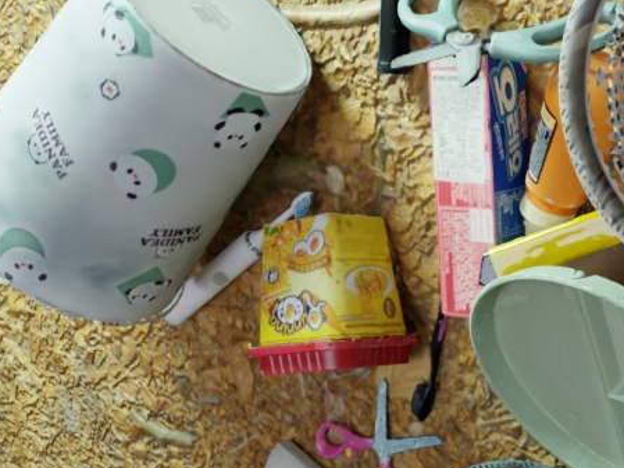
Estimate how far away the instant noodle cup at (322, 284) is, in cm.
104.1
